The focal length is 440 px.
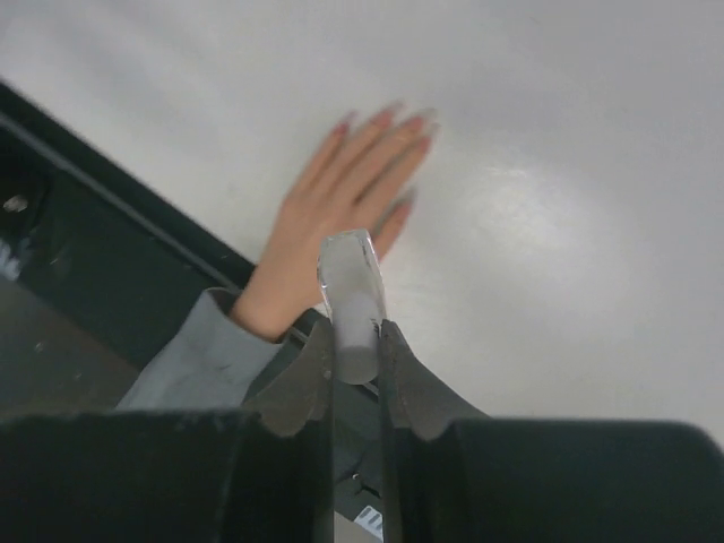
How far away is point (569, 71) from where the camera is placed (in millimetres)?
296

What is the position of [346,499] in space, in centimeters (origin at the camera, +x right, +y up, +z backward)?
(-1.6, -21.8, -43.1)

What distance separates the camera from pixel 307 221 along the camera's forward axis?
0.324 metres

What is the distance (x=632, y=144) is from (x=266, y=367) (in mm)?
322

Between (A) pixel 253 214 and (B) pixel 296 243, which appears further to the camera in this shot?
(A) pixel 253 214

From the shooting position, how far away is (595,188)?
315 millimetres

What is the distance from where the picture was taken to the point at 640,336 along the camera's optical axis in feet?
1.116

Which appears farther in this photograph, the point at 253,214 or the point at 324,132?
the point at 253,214

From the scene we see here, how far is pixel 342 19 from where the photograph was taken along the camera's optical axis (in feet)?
1.018

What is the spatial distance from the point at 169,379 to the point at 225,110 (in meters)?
0.231

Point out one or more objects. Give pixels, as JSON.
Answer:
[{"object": "small clear bottle", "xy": [348, 277]}]

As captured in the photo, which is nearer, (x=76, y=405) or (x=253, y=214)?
(x=253, y=214)

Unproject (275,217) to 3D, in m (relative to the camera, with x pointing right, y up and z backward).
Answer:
(-0.072, 0.049, -0.363)

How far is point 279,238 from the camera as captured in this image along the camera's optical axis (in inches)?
13.24

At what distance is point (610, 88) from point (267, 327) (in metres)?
0.298

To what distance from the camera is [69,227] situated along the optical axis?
39.5 cm

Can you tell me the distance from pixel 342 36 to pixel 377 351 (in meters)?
0.267

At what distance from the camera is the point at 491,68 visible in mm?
304
